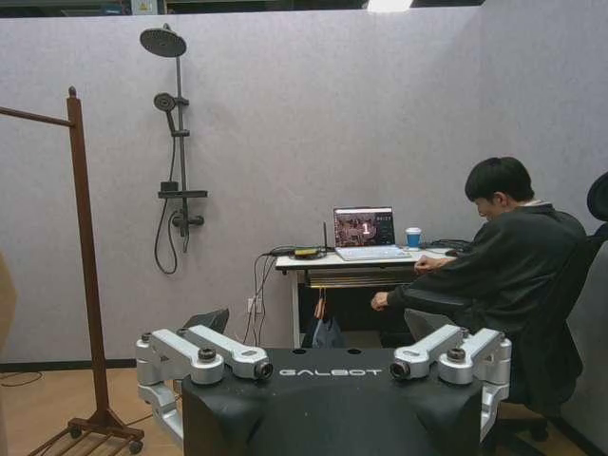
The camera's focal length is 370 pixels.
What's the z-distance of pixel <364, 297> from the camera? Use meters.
2.138 meters, roughly.

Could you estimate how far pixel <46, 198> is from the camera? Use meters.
Roughly 2.276 meters.

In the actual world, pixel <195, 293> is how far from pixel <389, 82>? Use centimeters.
Around 175.9 centimeters.

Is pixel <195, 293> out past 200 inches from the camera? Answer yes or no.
No

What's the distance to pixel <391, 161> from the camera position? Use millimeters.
Maybe 2274 millimeters.

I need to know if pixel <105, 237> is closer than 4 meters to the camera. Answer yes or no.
Yes

